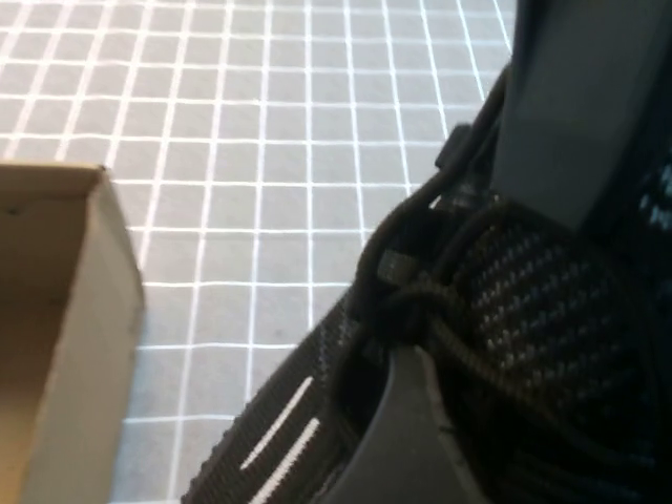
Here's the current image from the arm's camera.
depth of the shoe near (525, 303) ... 10.3 cm.
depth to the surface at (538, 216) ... 10.0 cm.
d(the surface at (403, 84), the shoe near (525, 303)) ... 50.3 cm.
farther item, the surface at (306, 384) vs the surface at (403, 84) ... The surface at (403, 84).
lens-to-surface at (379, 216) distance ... 48.4 cm.
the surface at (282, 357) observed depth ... 41.1 cm.
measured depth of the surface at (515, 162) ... 10.4 cm.
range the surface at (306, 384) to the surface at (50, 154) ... 47.7 cm.
